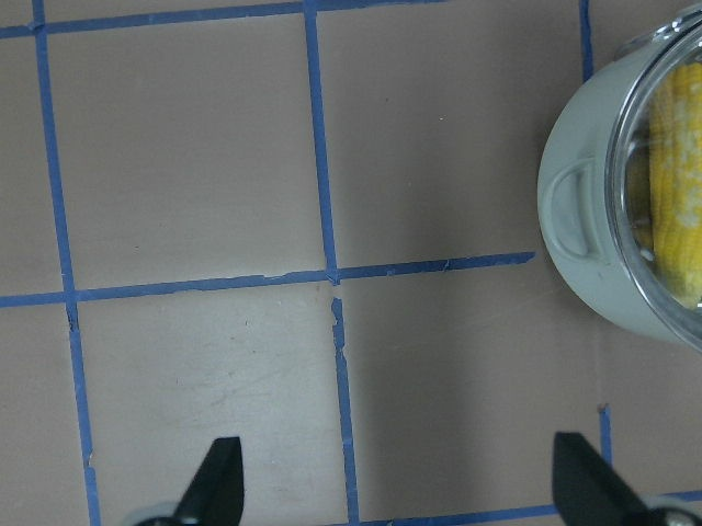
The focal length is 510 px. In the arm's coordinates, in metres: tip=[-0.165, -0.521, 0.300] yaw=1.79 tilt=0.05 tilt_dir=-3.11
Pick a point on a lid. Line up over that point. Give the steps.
Lid: pixel (654, 159)
Where the gripper would land: (364, 310)
Offset right in the picture ≈ 0.221 m
Offset up in the picture ≈ 0.124 m
Picture right, in the arm's axes = (cos(yaw), sin(yaw)) = (cos(1.79), sin(1.79)) = (-0.217, 0.976)
Picture up, in the arm's axes = (-sin(yaw), cos(yaw)) = (-0.976, -0.217)
Move = offset right × picture right + offset up × picture up = 0.221 × (-0.217, 0.976) + 0.124 × (-0.976, -0.217) = (-0.169, 0.189) m
Goal = tip + move = (-0.165, -0.521) + (-0.169, 0.189) = (-0.334, -0.332) m
Length of the move = √((-0.169)² + 0.189²) = 0.254 m
Lined up before the move (within 0.02 m)? 0.254 ≥ 0.02, so no
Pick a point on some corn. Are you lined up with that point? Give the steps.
Corn: pixel (676, 104)
Where the gripper would land: (364, 310)
Offset right in the picture ≈ 0.225 m
Offset up in the picture ≈ 0.161 m
Picture right, in the arm's axes = (cos(yaw), sin(yaw)) = (cos(1.79), sin(1.79)) = (-0.217, 0.976)
Picture up, in the arm's axes = (-sin(yaw), cos(yaw)) = (-0.976, -0.217)
Move = offset right × picture right + offset up × picture up = 0.225 × (-0.217, 0.976) + 0.161 × (-0.976, -0.217) = (-0.206, 0.185) m
Goal = tip + move = (-0.165, -0.521) + (-0.206, 0.185) = (-0.371, -0.336) m
Length of the move = √((-0.206)² + 0.185²) = 0.277 m
Lined up (within 0.02 m)? 0.277 ≥ 0.02, so no
